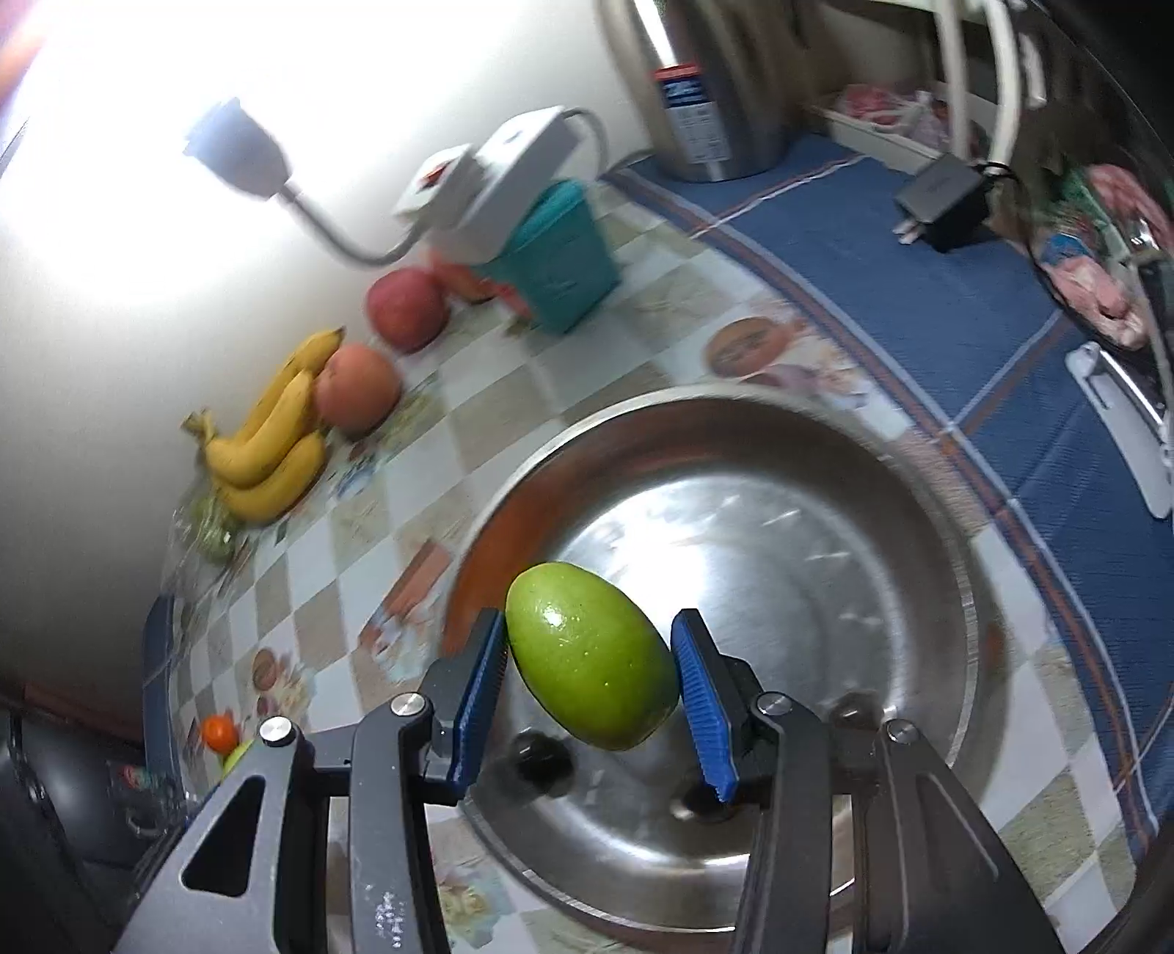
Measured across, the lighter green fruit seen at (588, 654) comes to 1.3 inches.
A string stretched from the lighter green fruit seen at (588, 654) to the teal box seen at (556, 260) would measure 9.2 inches.
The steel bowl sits 7.5 inches from the camera.
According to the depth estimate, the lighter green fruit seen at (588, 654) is 3.9 inches from the camera.
